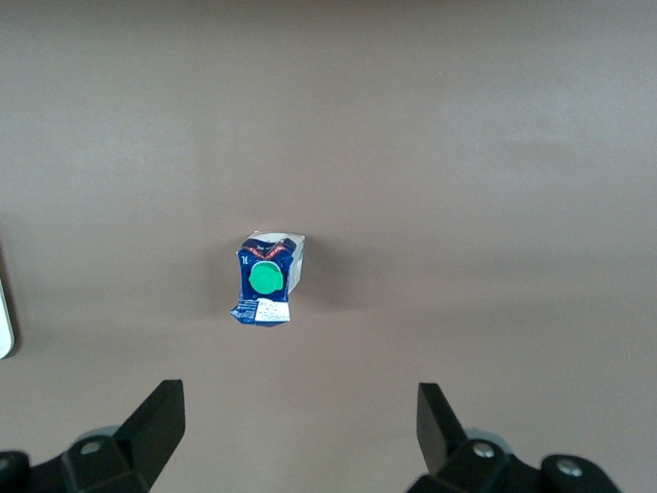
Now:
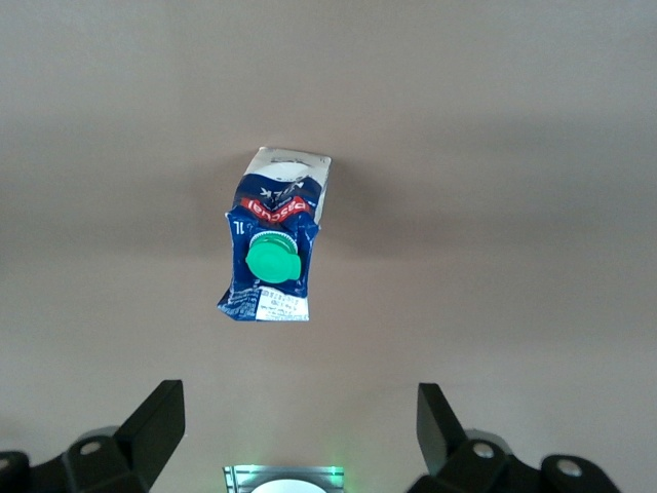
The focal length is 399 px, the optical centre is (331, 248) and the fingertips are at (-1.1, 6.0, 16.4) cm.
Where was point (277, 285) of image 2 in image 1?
[269, 295]
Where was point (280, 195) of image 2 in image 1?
[269, 248]
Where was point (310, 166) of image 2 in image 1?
[289, 235]
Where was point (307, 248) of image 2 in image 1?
[287, 270]
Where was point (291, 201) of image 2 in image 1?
[276, 247]
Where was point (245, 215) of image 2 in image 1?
[248, 253]
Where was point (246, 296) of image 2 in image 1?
[249, 306]
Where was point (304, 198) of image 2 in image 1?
[284, 246]
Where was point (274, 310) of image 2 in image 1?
[267, 314]
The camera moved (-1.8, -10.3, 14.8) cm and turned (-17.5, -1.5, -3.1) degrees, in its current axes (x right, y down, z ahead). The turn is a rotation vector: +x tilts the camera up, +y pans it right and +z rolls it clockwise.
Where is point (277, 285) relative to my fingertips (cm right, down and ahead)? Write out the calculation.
In image 1: (269, 295)
Lens distortion: small
Without the rotation = (269, 295) rotated by (17.5, 1.5, 3.1) degrees = (280, 169)
Shift in y = 169 - 285 = -116 px
Pixels from centre = 169 - 248 = -79 px
Depth = (focal length · move down - pixels from centre · move ahead) / shift = (399 · (-10.3) - (-79) · 14.8) / (-116) = (-4109.7 - (-1169.2)) / (-116) = -2940.5 / (-116) = 25.3 cm
Right of the camera = (x - centre x) · depth / focal length = (277 - 331) · 25.3 / 399 = -3.4 cm
Down from the camera = (y - centre y) · depth / focal length = (285 - 248) · 25.3 / 399 = 2.3 cm
From the fingertips = (right, down, depth) - fingertips = (-3.4, 2.3, 25.3) - (-1.1, 6.0, 16.4) = (-2.3, -3.7, 8.9) cm
If I closed now, would that point be between the fingertips? no
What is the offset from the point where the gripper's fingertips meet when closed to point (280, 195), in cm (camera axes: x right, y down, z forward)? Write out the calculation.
In image 1: (269, 248)
Lens distortion: small
Without the rotation = (269, 248) rotated by (17.5, 1.5, 3.1) degrees = (280, 119)
Shift in y = 119 - 195 = -76 px
Pixels from centre = 119 - 248 = -129 px
Depth = (focal length · move down - pixels from centre · move ahead) / shift = (399 · (-10.3) - (-129) · 14.8) / (-76) = (-4109.7 - (-1909.2)) / (-76) = -2200.5 / (-76) = 29.0 cm
Right of the camera = (x - centre x) · depth / focal length = (280 - 331) · 29.0 / 399 = -3.7 cm
Down from the camera = (y - centre y) · depth / focal length = (195 - 248) · 29.0 / 399 = -3.9 cm
From the fingertips = (right, down, depth) - fingertips = (-3.7, -3.9, 29.0) - (-1.1, 6.0, 16.4) = (-2.6, -9.9, 12.6) cm
If I closed now, would that point be between the fingertips? no
